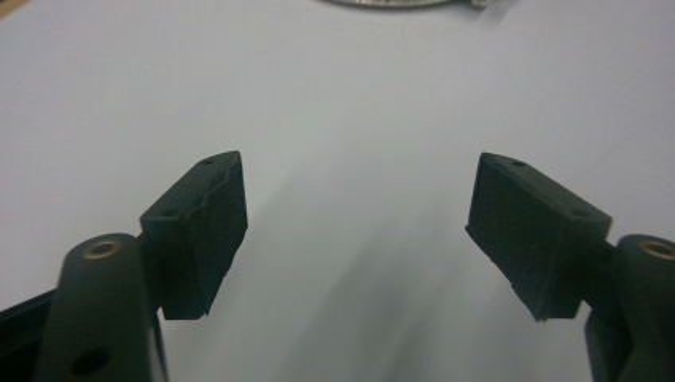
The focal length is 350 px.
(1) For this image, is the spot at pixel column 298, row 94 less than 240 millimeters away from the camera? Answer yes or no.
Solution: yes
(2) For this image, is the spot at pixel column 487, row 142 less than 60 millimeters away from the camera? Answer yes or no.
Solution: no
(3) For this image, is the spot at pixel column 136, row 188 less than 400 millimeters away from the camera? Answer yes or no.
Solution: yes
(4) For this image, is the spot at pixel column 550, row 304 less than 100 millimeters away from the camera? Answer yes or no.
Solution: yes
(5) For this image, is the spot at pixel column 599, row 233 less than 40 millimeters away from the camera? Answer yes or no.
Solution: no
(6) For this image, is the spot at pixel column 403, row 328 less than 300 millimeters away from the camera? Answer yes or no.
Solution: yes
